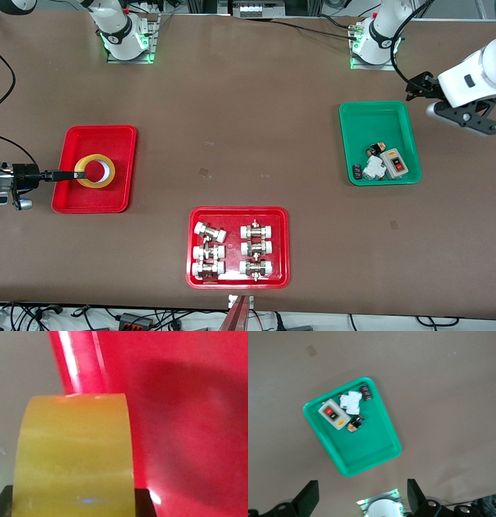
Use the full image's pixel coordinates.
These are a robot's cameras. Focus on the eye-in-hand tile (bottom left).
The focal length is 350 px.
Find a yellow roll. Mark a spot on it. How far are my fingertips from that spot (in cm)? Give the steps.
Where the fingertips would meet: pixel (79, 506), depth ≈ 16.4 cm
Yellow roll: pixel (74, 487), depth ≈ 13.7 cm
Forward = object depth − fingertip depth = 13.7 − 16.4 = -2.7 cm
Right of the fingertips ≈ 0.0 cm
Down from the fingertips ≈ -1.7 cm
Total distance = √(forward² + right² + down²) = √((-2.7)² + 0.0² + (-1.7)²) = 3.2 cm
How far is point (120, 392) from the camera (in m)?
0.29
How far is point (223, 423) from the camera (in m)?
0.23
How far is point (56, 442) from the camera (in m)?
0.15
